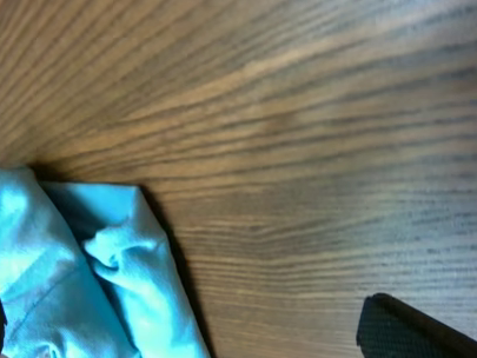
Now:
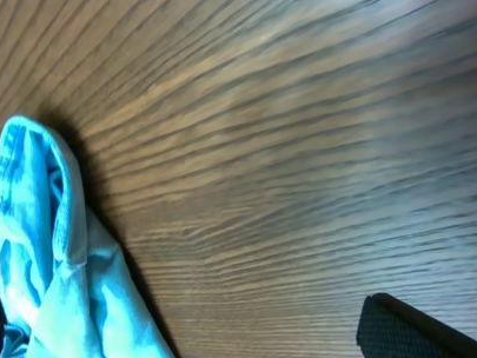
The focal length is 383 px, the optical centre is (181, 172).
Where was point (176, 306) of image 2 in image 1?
[223, 305]
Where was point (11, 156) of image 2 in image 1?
moved
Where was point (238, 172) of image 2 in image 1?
[336, 170]
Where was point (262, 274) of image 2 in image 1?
[338, 285]
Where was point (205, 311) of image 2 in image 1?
[257, 314]
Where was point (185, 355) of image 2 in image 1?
[222, 356]
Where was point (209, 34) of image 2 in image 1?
[337, 9]
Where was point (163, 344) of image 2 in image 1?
[201, 343]
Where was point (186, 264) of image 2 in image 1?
[246, 262]
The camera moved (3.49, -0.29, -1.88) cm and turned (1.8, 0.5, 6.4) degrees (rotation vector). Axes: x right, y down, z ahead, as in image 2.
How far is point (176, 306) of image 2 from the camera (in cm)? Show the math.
Match in image 1: (223, 305)
Lens distortion: small
Corrected for the turn = (223, 305) rotated by (-1.8, -0.5, -6.4) degrees = (235, 313)
Shift in x = 235 - 176 = 59 px
Pixels from centre = 235 - 181 = 54 px
Depth = (focal length * move right - pixels from centre * move ahead) / shift = (383 * 3.49 - 54 * (-1.88)) / 59 = (1336.67 - (-101.52)) / 59 = 1438.19 / 59 = 24.4 cm
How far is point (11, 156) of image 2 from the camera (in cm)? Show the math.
Match in image 1: it moved, so can't triangulate
Estimated depth: about 21.9 cm
